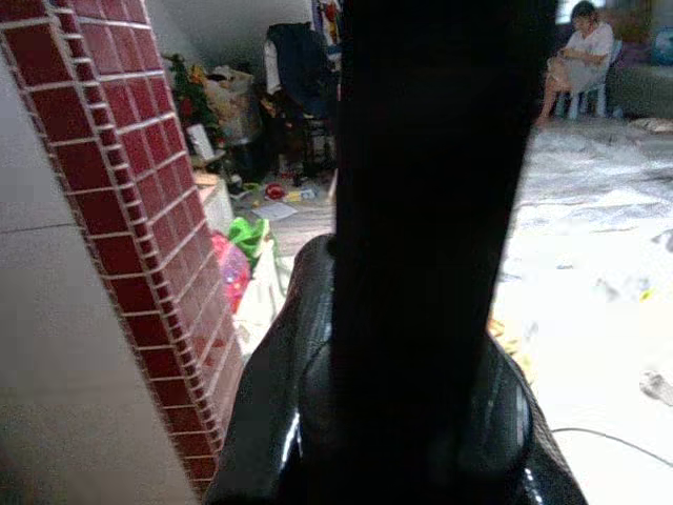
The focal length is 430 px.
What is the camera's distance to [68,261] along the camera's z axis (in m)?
0.480

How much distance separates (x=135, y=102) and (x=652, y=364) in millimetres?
1241

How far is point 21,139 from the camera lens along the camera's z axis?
413mm

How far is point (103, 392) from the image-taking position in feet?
1.922

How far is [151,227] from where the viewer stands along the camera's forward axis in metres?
0.479

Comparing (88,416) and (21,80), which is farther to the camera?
(88,416)

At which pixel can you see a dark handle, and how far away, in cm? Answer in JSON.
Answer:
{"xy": [431, 190], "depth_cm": 5.5}

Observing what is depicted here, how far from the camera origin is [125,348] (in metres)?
0.538

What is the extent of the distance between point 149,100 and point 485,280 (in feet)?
1.751

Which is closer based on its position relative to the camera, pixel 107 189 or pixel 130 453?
pixel 107 189

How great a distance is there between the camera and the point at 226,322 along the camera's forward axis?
68.9 centimetres

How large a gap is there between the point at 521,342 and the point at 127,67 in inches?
47.26

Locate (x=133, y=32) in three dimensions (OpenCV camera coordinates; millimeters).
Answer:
(-225, -242, 469)

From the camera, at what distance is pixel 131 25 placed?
0.470 m

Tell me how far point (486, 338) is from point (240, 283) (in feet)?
2.980

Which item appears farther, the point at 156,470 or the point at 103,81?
the point at 156,470

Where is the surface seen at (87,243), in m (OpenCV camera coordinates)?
(-0.272, -0.009, 0.467)

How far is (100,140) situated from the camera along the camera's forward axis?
0.412 meters
